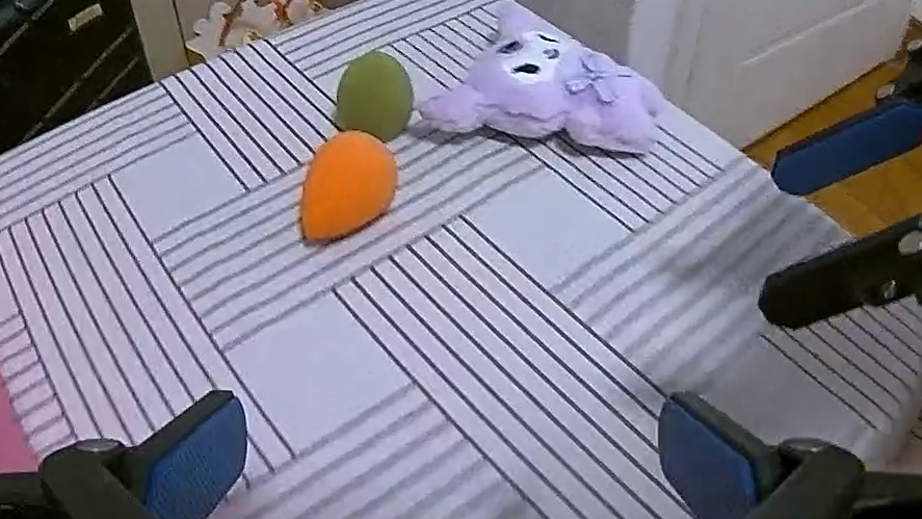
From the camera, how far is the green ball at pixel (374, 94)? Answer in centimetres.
~37 centimeters
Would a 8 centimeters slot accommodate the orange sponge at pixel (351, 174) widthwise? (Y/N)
Y
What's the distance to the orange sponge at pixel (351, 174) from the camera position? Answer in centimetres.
~33 centimeters
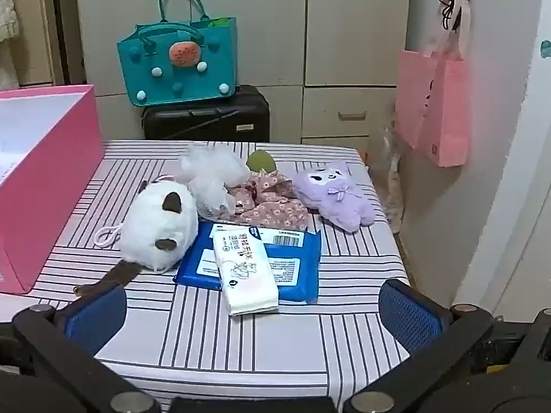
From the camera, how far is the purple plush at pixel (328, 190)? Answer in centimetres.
~42 centimeters
